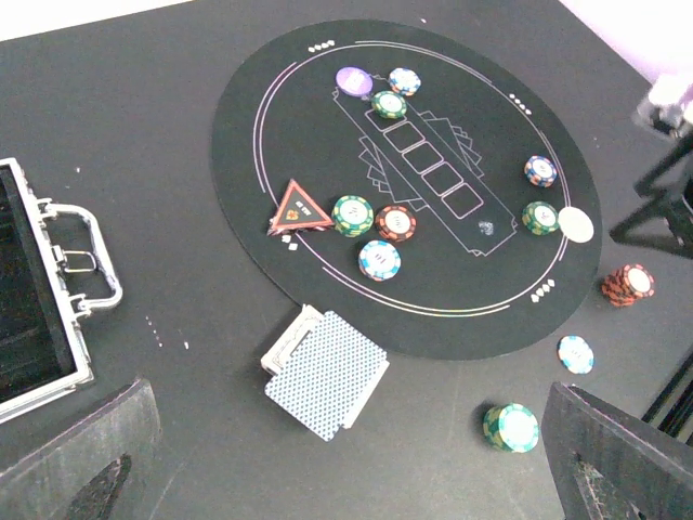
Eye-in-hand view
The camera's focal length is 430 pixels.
Prompt: If the gripper must move away from the red triangle, should it shift right or left in this view?
Response: right

Prompt: If the chip trio switched sides relative to the gripper, would it end up on the camera's left?
Response: yes

